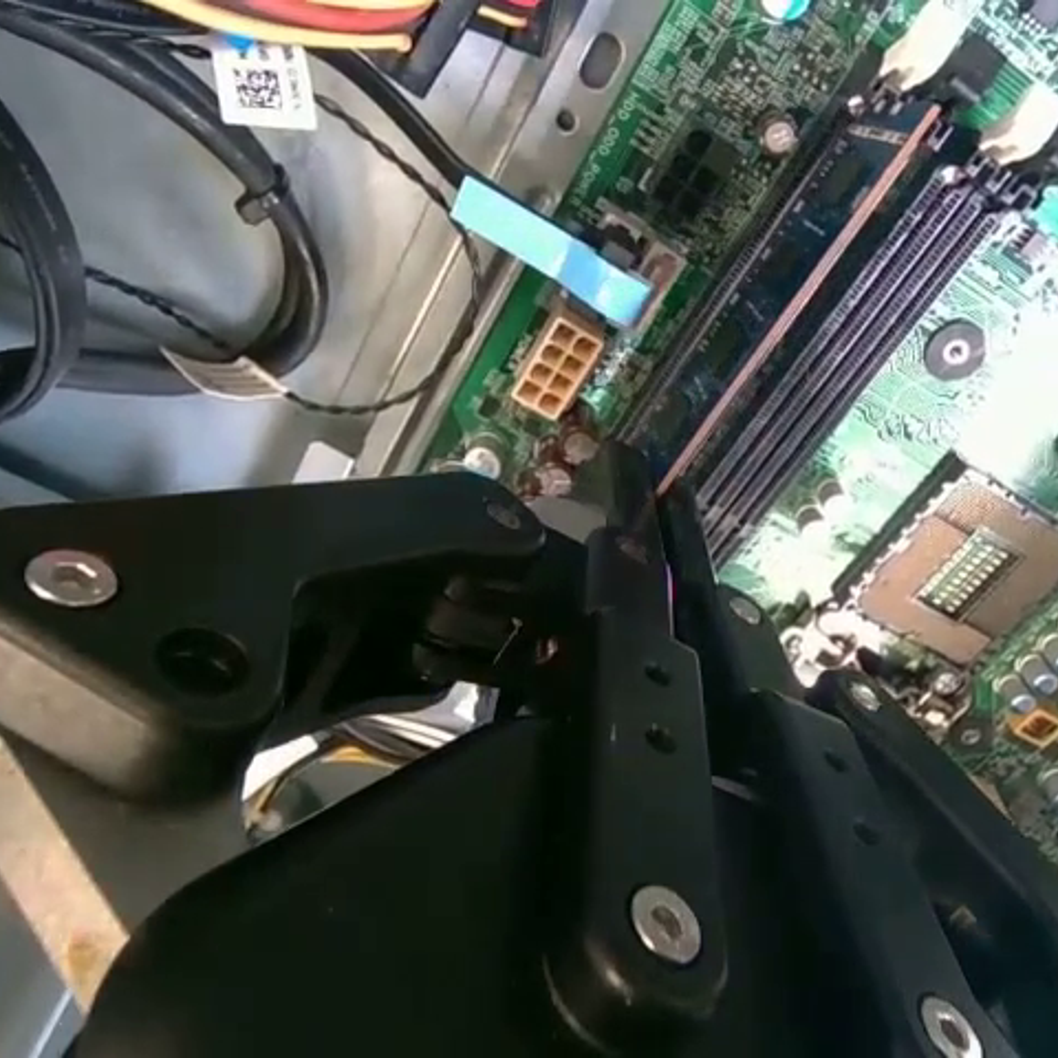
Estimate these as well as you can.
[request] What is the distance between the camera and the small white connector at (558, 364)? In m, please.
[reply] 0.160 metres
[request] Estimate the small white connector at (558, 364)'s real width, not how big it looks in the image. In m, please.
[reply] 0.012 metres
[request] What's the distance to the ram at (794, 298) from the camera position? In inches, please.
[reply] 6.2 inches
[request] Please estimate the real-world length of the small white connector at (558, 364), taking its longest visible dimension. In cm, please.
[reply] 2.0 centimetres
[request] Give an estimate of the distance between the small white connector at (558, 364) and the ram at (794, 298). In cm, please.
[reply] 4.4 centimetres
